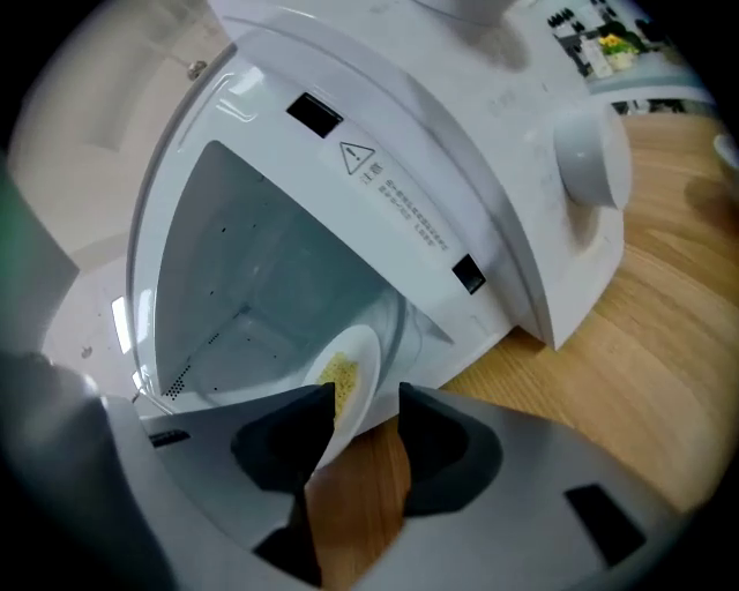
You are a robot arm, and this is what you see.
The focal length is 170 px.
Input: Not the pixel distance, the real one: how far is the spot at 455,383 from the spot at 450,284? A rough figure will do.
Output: 4 inches or so.
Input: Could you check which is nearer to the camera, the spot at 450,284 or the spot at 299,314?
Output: The spot at 450,284 sits closer.
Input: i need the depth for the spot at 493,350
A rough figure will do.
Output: Its depth is about 5 inches.
